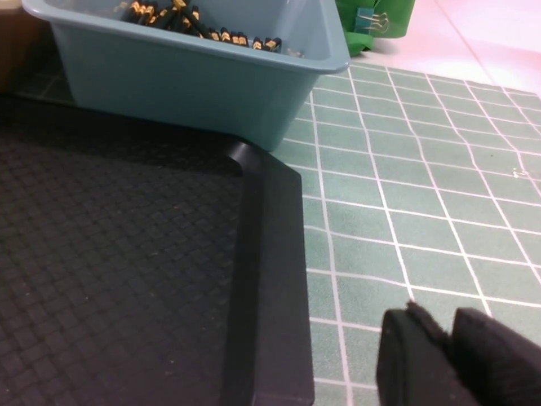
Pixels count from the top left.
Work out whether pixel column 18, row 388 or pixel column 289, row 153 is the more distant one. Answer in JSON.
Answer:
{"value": "pixel column 289, row 153"}
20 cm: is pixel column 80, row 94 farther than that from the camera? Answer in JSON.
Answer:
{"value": true}
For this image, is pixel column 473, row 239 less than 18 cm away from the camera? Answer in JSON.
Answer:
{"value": false}
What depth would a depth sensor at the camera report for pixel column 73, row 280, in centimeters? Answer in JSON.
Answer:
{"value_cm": 26.2}
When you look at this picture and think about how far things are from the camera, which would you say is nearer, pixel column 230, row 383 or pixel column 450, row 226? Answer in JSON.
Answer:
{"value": "pixel column 230, row 383"}
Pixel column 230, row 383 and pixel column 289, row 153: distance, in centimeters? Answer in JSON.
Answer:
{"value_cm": 24.2}
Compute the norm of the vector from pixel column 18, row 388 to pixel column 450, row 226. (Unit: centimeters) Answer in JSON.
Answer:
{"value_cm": 30.1}
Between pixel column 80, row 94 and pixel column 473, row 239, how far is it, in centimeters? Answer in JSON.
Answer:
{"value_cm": 30.5}
